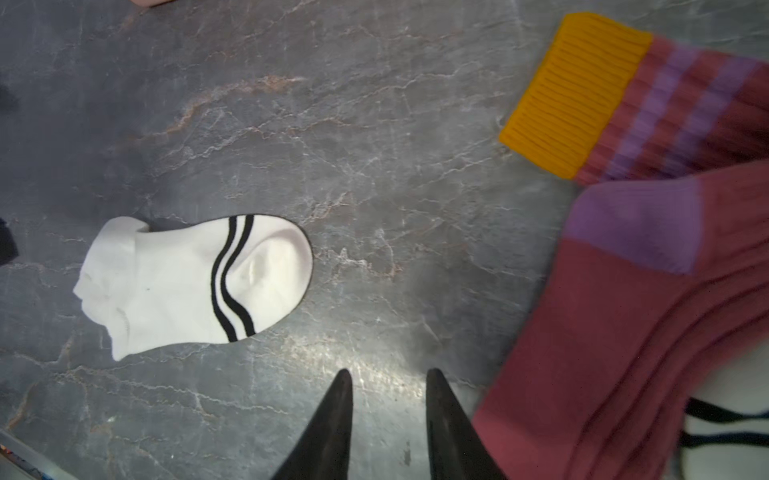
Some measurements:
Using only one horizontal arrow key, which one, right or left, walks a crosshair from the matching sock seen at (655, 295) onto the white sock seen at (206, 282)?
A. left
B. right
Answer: A. left
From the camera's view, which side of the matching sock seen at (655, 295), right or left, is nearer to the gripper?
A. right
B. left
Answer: B. left
